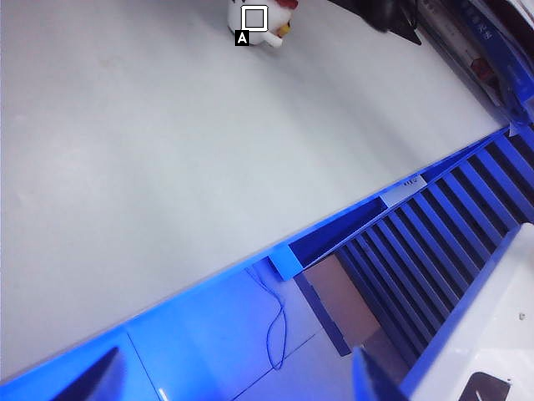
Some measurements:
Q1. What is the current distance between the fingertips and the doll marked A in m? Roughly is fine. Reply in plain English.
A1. From the end effector fingertips to the doll marked A it is 0.27 metres.

